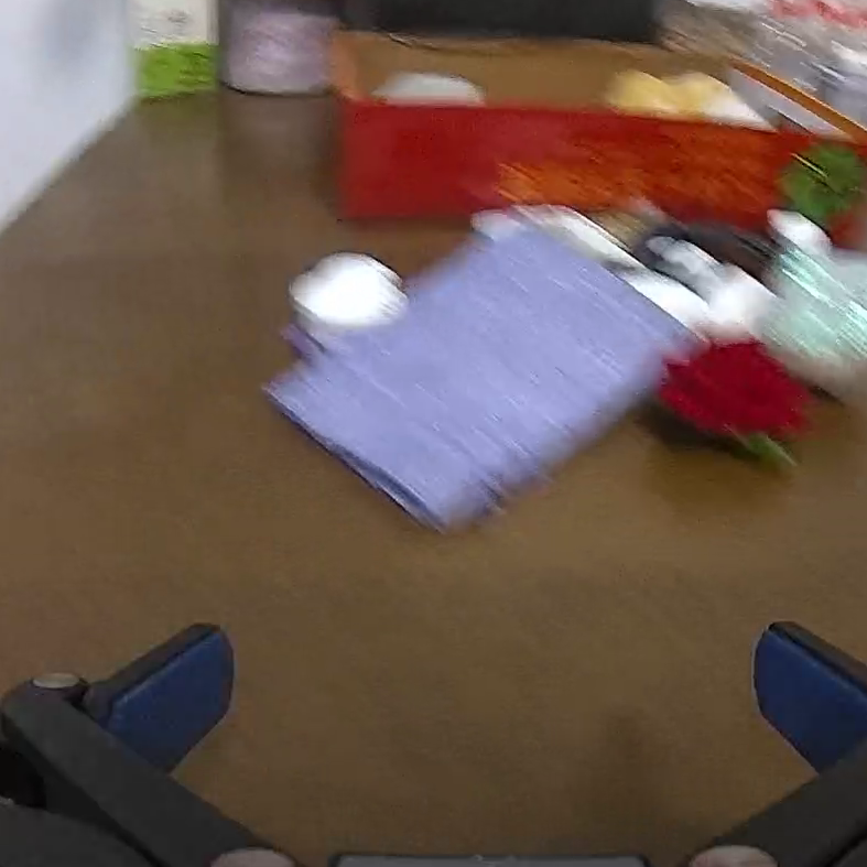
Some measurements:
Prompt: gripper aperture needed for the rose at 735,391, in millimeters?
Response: approx. 55 millimeters

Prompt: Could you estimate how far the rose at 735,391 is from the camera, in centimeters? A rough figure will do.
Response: approx. 28 centimeters

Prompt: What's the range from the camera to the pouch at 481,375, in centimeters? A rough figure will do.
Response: approx. 30 centimeters

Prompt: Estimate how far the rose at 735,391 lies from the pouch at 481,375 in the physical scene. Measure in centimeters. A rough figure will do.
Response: approx. 9 centimeters

